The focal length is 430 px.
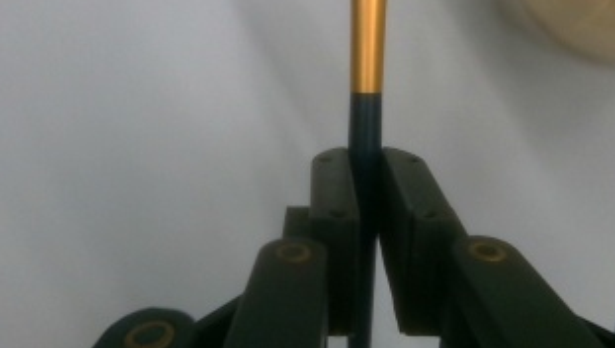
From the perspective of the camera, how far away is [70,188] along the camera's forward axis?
0.534 feet

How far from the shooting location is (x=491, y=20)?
0.166m

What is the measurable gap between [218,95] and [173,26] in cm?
3.2

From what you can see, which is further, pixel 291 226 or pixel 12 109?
pixel 12 109

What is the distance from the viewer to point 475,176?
0.166 m

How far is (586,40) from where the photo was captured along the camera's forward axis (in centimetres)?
15.2

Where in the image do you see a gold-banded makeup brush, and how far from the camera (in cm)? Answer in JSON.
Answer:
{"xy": [368, 24], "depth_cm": 8.1}

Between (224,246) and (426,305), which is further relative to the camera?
(224,246)

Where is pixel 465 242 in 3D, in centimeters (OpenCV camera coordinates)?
(2.6, 1.1, 7.0)

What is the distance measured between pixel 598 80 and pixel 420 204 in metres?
0.142

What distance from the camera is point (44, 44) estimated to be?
0.162 m

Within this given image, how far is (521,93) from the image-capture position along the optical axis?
16.6cm

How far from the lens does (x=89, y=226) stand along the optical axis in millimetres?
163

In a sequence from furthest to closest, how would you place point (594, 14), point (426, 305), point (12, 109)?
point (12, 109) > point (594, 14) > point (426, 305)

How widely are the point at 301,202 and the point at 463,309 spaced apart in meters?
0.105

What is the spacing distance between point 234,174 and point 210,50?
0.159 ft

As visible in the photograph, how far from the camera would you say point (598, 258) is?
16.7cm

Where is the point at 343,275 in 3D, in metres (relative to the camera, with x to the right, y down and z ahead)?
(0.006, 0.017, 0.073)
